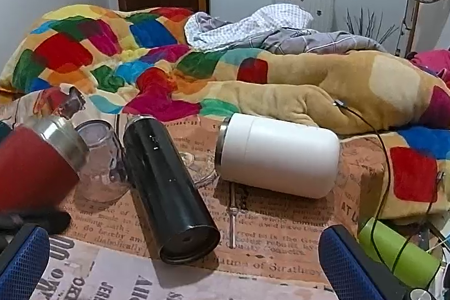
Query: If a printer prints this photo starting from its top edge, which of the green bottle located at (399, 252) or the white cup located at (277, 156) gets printed first?
A) the green bottle
B) the white cup
Result: B
Query: Sweeping your gaze down the frame from its upper edge, which would you notice first, the green bottle located at (399, 252) or the white cup located at (277, 156)?
A) the green bottle
B) the white cup
Result: B
Query: To put a marker next to the red cup located at (25, 169) on the side farthest from the black flask located at (170, 190), should it go on the right or left of the red cup located at (25, 169) in the photo?
A) right
B) left
Result: B
Query: If a second camera were placed far out along the first camera's view direction, facing back at it, which object would it see as more distant, the black flask located at (170, 190) or the red cup located at (25, 169)?
A) the black flask
B) the red cup
Result: B
Query: If I crop a thin strip at a time from the left side, which of the black flask located at (170, 190) or the green bottle located at (399, 252) stays in the picture longer?
A) the black flask
B) the green bottle
Result: B
